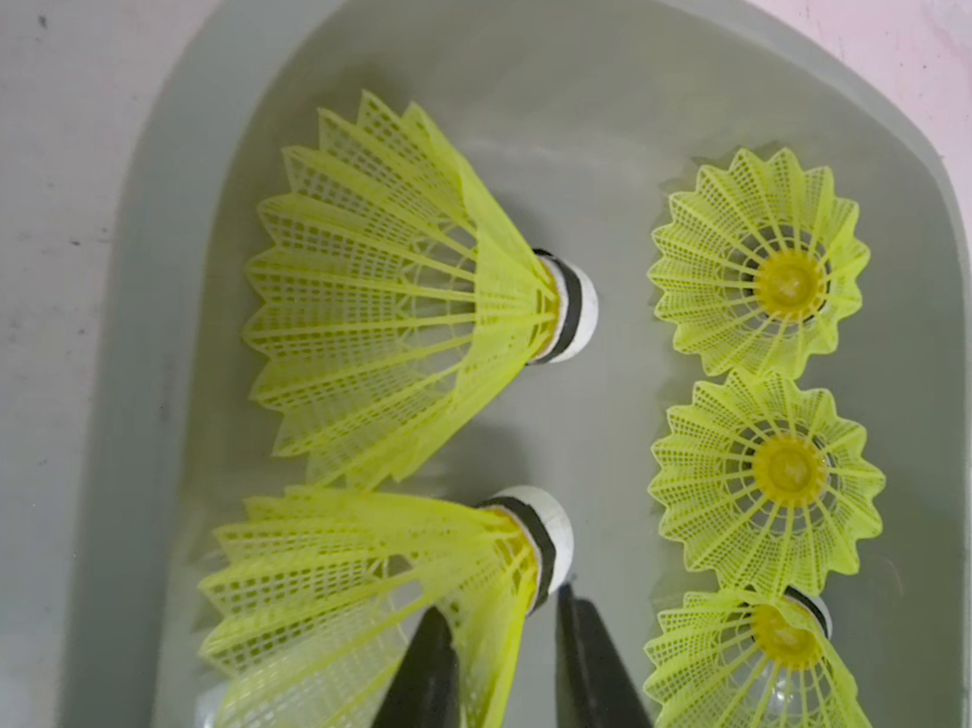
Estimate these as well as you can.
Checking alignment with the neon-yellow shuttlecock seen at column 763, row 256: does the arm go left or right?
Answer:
For alignment with the neon-yellow shuttlecock seen at column 763, row 256, the direction of travel is right.
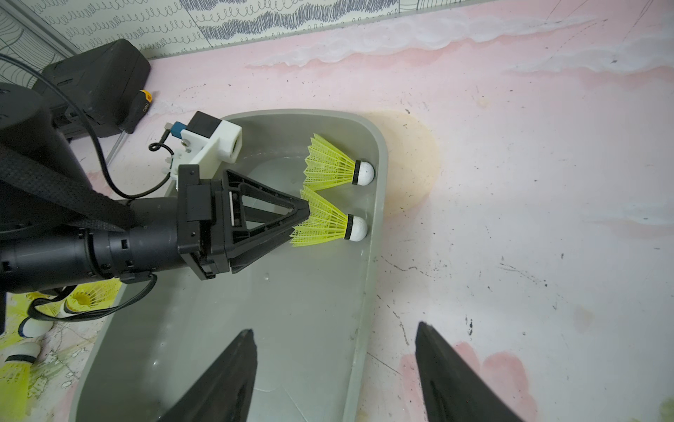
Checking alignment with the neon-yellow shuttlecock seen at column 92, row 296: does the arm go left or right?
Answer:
For alignment with the neon-yellow shuttlecock seen at column 92, row 296, the direction of travel is left.
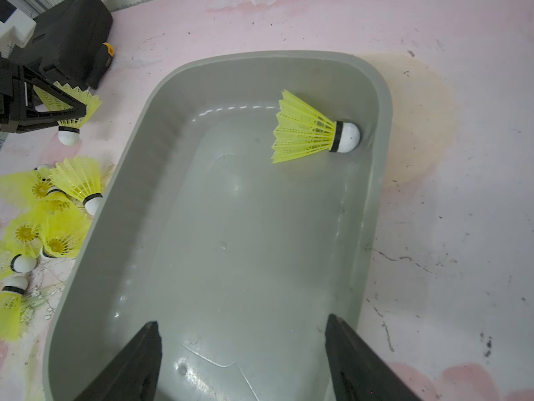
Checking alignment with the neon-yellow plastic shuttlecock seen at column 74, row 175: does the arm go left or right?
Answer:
For alignment with the neon-yellow plastic shuttlecock seen at column 74, row 175, the direction of travel is left.
